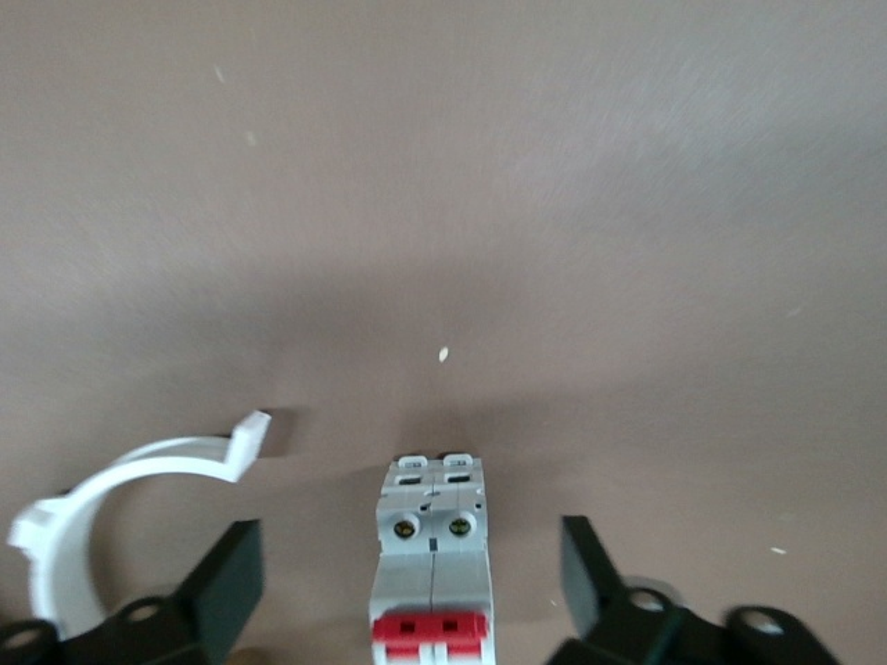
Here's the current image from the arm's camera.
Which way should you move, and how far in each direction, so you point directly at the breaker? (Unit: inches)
right: 0.2 inches, then down: 0.5 inches
